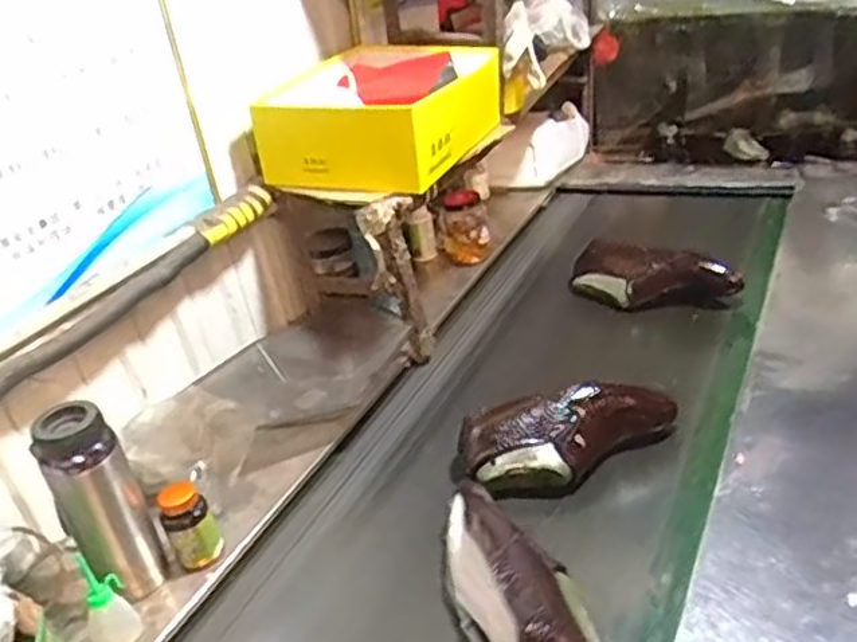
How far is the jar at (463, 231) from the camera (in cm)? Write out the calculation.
Opposite edges: (463, 188), (463, 265)
Physical size ≈ 13.8 cm
Size in pixels = 265 − 188 = 77 px
Focal length ≈ 790 px
Distance from the camera = focal length × physical size / size in pixels = 790 × 13.8 / 77 = 141.6 cm
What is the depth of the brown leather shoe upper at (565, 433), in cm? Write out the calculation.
Opposite edges: (452, 469), (678, 413)
Physical size ≈ 29.0 cm
Size in pixels = √((678 − 452)² + (469 − 413)²) = 233 px
Distance from the camera = focal length × physical size / size in pixels = 790 × 29.0 / 233 = 98.3 cm
